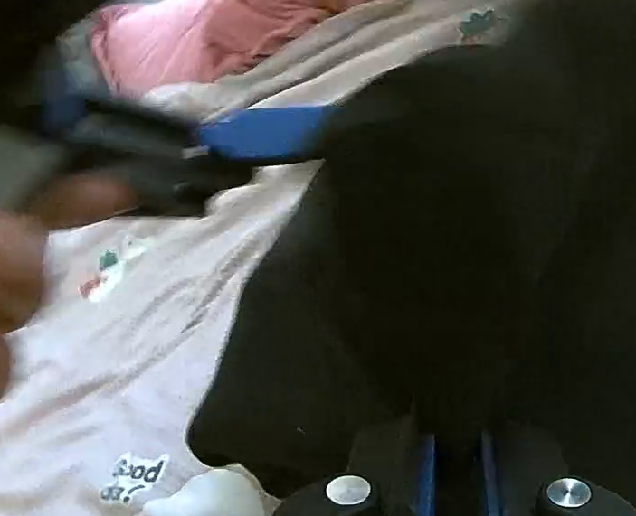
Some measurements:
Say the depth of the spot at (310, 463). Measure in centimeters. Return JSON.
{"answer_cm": 13.9}
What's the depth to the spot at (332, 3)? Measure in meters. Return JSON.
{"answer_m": 0.577}
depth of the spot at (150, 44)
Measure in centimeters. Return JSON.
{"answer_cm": 88.0}
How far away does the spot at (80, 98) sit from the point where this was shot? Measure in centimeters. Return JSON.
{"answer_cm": 13.9}
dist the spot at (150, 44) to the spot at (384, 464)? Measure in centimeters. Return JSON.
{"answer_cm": 93.6}
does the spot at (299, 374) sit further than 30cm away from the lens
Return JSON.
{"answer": false}
